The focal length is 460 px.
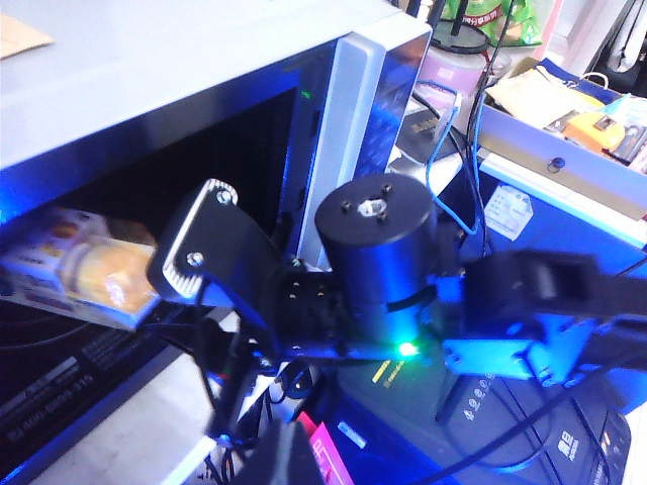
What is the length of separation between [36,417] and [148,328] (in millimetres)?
90

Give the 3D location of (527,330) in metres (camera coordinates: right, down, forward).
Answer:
(0.098, 0.044, 0.231)

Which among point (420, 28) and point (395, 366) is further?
point (395, 366)

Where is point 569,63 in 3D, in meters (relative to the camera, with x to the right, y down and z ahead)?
(0.513, -0.390, 0.996)

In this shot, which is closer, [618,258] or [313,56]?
[313,56]

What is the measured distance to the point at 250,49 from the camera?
276 millimetres

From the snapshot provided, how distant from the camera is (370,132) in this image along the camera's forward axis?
0.379m

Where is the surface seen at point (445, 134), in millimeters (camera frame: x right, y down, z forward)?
(158, -152, 642)

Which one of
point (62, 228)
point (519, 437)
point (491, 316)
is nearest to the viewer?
point (491, 316)

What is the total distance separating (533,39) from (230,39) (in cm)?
81.3

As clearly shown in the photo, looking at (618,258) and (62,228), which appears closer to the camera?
(62,228)

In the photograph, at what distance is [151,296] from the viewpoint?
0.333 meters

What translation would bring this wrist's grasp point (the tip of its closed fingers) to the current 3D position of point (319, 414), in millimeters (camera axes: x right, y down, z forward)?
(-11, 243, 658)

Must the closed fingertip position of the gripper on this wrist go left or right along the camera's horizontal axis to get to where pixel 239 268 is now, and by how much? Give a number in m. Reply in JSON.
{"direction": "left", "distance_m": 0.045}

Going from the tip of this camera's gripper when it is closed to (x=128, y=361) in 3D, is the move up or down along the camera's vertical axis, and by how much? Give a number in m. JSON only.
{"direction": "down", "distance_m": 0.052}

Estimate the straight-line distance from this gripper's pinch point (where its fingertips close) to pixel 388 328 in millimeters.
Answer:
160

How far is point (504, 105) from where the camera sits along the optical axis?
2.378 feet

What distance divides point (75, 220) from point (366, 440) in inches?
21.41

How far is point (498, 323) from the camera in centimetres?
23.3

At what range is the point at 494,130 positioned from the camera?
28.66 inches

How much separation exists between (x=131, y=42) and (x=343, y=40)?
0.143 m

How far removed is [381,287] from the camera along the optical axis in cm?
22.6

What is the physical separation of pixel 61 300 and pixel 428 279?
0.871 ft

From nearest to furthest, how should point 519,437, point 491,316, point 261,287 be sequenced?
point 491,316, point 261,287, point 519,437

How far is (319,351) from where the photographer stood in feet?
0.919

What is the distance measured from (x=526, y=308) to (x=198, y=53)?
0.730 feet

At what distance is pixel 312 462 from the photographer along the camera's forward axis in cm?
8.1
